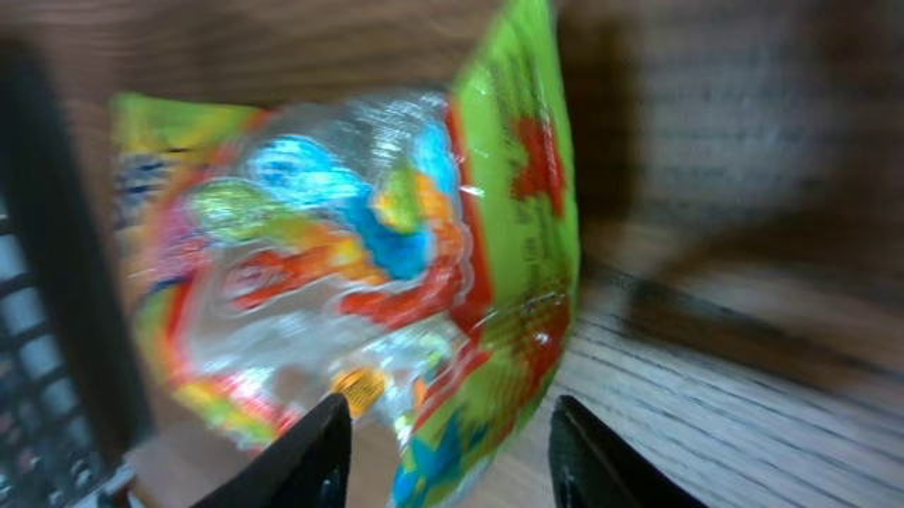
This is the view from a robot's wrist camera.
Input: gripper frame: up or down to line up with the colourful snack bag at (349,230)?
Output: Up
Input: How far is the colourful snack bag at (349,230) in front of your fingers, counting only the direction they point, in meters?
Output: About 0.023 m
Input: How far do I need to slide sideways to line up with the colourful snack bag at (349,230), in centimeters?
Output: Left by 2.2 cm
